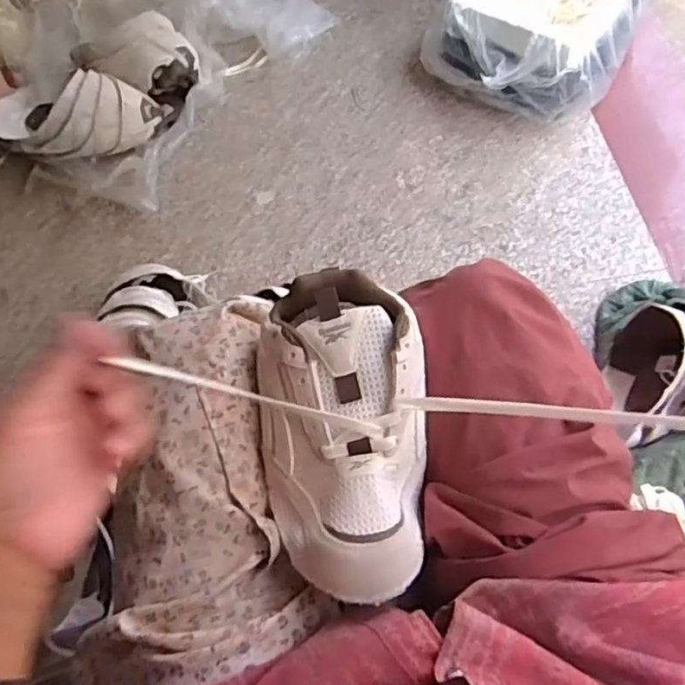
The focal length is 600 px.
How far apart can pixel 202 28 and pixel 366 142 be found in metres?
0.455

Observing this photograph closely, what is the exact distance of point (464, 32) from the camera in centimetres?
101.5

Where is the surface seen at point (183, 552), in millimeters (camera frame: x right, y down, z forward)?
(-98, 130, 399)

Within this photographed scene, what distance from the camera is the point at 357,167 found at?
1.084 m

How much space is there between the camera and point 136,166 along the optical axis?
105.2cm

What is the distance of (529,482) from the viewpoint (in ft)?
1.242

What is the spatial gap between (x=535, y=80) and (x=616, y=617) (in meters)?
0.879

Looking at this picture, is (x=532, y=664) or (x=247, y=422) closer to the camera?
(x=532, y=664)

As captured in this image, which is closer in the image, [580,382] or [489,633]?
[489,633]

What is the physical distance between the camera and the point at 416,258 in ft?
3.213

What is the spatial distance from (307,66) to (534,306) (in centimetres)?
96.2

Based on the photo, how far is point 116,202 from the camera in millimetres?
1081

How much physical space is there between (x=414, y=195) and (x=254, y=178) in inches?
11.68

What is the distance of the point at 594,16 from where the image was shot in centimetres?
102.9

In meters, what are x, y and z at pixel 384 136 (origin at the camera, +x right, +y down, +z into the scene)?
(0.079, -0.387, 1.104)

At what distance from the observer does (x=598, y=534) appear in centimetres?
35.6

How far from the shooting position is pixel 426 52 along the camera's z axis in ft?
3.687

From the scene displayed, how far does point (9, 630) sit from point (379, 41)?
4.033 feet

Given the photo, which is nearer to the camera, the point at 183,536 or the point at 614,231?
the point at 183,536

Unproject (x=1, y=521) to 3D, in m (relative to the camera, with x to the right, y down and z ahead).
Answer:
(-0.148, 0.077, 0.281)

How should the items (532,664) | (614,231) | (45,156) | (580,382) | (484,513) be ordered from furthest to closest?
(45,156), (614,231), (580,382), (484,513), (532,664)

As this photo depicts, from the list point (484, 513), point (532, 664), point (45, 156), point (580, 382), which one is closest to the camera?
point (532, 664)

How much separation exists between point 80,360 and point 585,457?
0.307 m
